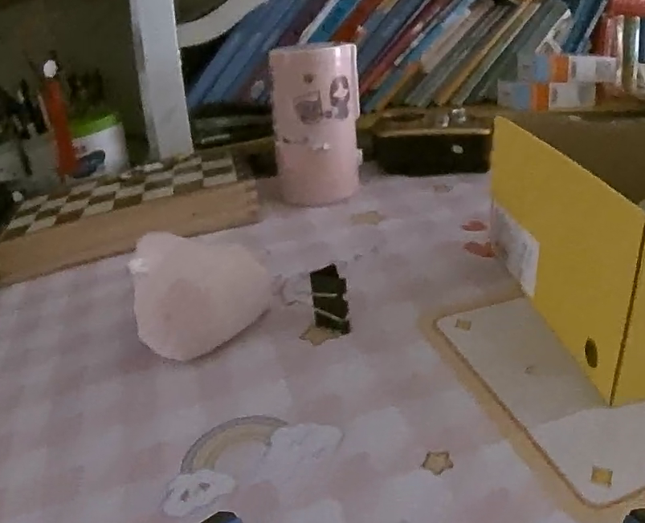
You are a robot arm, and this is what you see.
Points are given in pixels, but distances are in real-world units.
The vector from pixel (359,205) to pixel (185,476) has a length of 14.3 in.
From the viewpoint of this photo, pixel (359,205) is 23.7 in away.
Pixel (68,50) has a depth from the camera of 32.2 in.
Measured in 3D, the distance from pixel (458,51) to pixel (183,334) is 24.2 in.
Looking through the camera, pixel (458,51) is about 31.6 in away.
